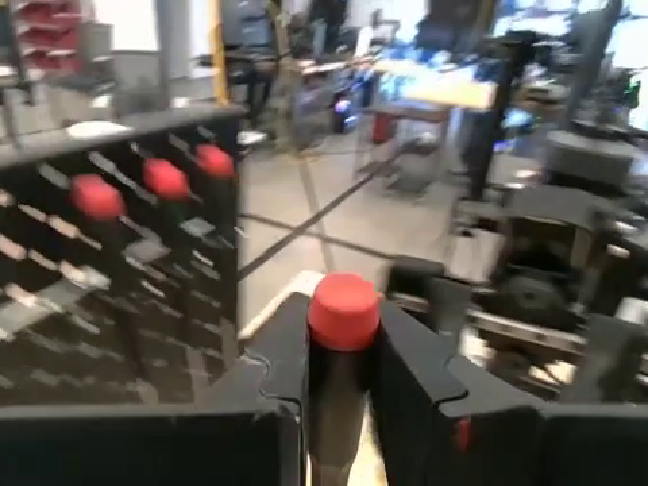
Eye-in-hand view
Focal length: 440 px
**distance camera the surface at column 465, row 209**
around 1129 millimeters

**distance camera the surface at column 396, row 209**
around 3737 millimeters

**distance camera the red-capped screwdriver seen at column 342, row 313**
around 86 millimeters

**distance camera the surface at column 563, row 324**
around 270 millimeters

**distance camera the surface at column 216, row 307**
around 307 millimeters

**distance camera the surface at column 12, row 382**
around 192 millimeters

